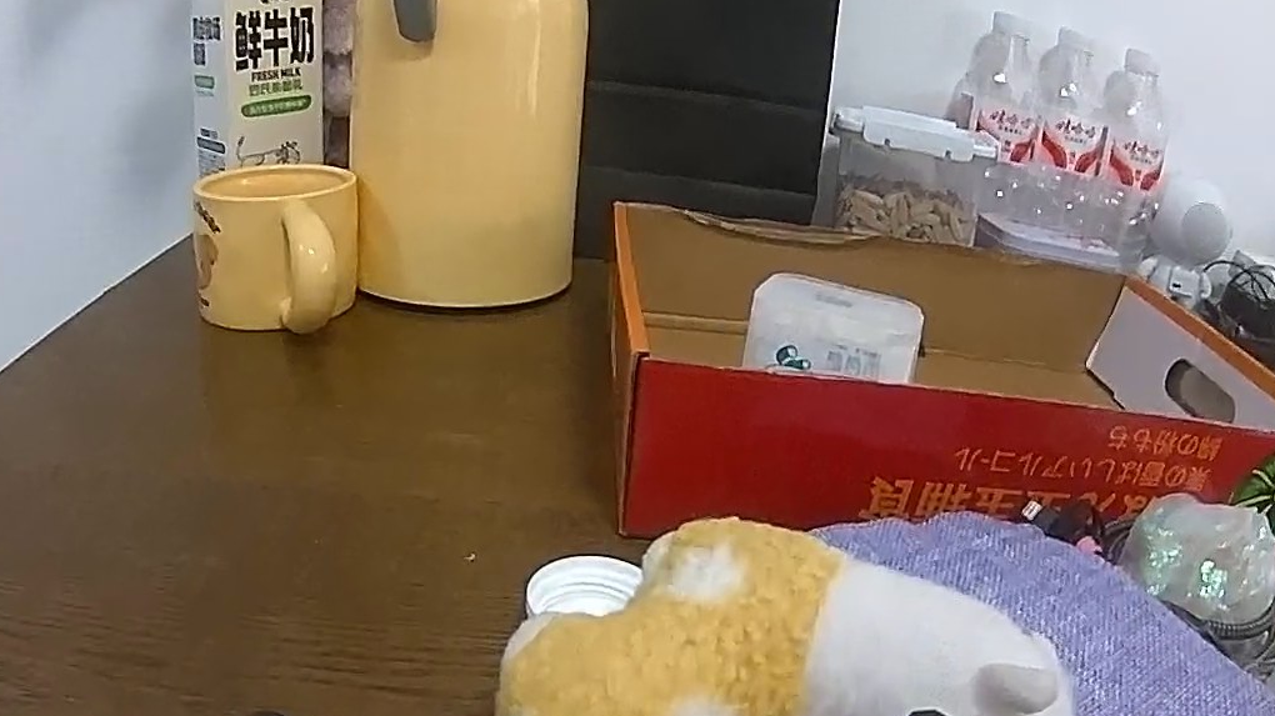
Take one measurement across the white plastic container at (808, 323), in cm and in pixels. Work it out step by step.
True size ≈ 6.3 cm
Opposite edges: (750, 318), (918, 338)
Size in pixels = √((918 − 750)² + (338 − 318)²) = 169 px
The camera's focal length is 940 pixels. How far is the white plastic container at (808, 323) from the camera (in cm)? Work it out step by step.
Depth = focal length × true size ÷ size in pixels = 940 × 6.3 ÷ 169 = 35.0 cm
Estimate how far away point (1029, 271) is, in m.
0.515
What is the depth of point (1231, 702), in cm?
20.2
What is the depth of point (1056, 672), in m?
0.198
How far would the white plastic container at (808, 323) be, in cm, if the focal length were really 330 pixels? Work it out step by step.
Depth = focal length × true size ÷ size in pixels = 330 × 6.3 ÷ 169 = 12.3 cm
